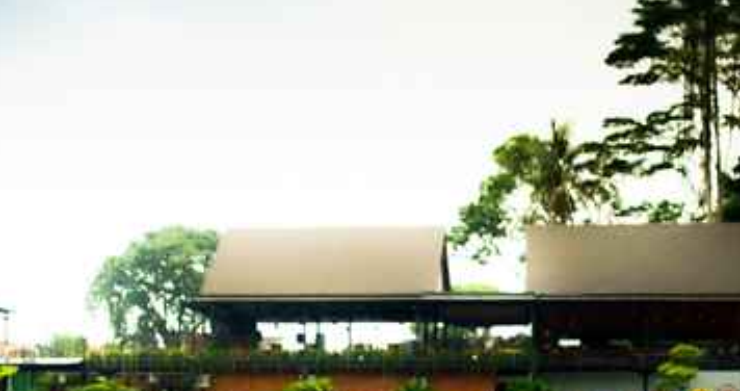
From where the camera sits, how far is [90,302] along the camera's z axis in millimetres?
72646

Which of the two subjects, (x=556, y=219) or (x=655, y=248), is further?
(x=556, y=219)

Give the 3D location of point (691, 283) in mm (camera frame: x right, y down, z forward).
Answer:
(10313, 2839, 44204)

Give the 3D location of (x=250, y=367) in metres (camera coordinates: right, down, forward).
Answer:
(-3.77, 5.43, 44.25)

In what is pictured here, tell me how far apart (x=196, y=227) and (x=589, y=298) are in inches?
1311

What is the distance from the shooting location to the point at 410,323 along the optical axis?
153 ft

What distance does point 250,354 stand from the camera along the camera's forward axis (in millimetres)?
44161

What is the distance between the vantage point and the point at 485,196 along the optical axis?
57983mm

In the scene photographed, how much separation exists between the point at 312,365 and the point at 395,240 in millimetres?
6013

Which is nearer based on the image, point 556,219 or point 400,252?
point 400,252

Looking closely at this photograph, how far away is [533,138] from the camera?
5553 cm

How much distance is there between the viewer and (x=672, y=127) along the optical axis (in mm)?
51399

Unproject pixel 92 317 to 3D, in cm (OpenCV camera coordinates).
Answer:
(-1437, 632, 7301)

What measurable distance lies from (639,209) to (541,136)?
5.73 meters

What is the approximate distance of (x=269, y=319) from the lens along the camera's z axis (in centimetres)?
4747

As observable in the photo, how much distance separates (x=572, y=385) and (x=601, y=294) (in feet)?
10.9

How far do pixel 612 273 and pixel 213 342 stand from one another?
13290 mm

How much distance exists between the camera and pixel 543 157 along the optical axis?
55.3m

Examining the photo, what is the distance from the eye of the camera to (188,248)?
235ft

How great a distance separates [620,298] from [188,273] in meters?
33.1
